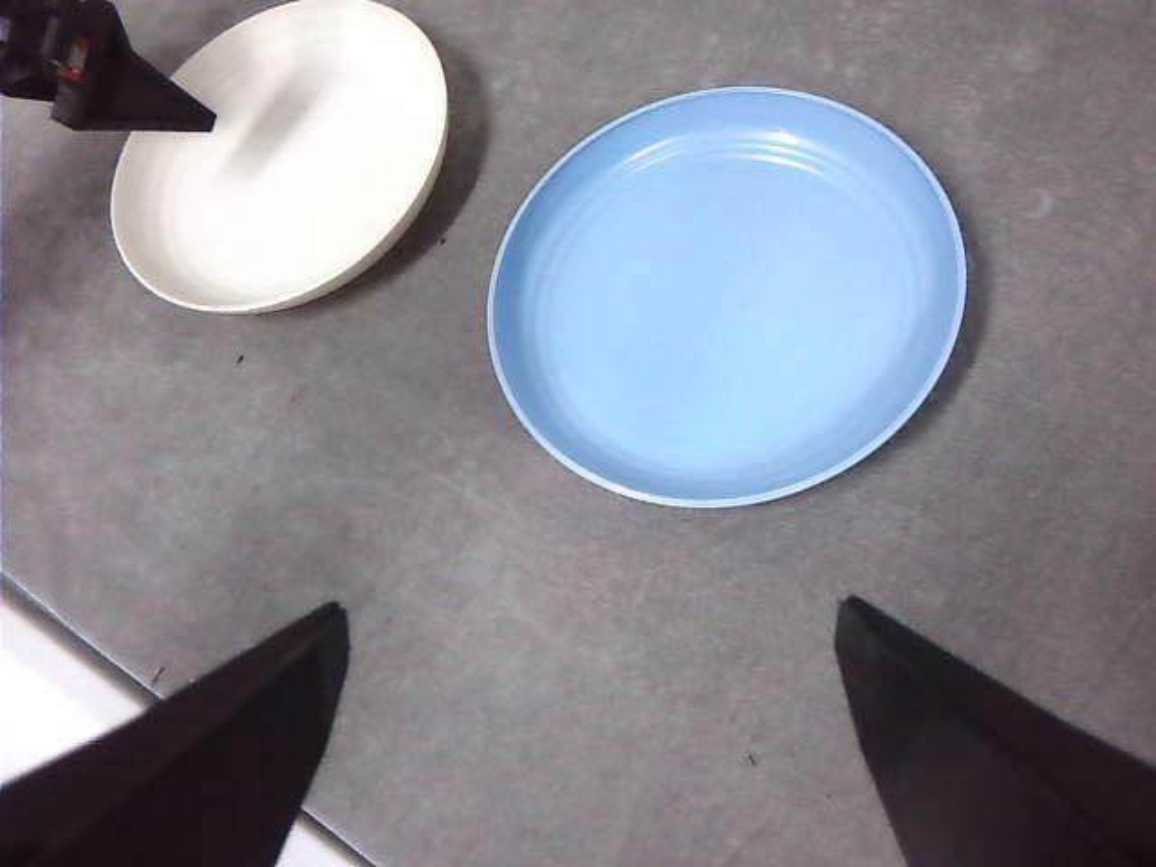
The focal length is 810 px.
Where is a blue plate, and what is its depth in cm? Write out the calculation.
Location: (727, 295)
Opposite edges: (488, 298), (965, 298)
Size in pixels = 965 - 488 = 477 px
Actual size ≈ 19.9 cm
Depth = focal length × actual size / size in pixels = 810 × 19.9 / 477 = 33.8 cm
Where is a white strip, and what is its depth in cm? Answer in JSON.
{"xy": [56, 676], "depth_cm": 38.2}
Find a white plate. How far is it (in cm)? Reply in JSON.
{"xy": [289, 152], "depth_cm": 45.4}
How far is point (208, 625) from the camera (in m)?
0.373
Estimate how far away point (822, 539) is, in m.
0.323
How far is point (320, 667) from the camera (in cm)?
11.1
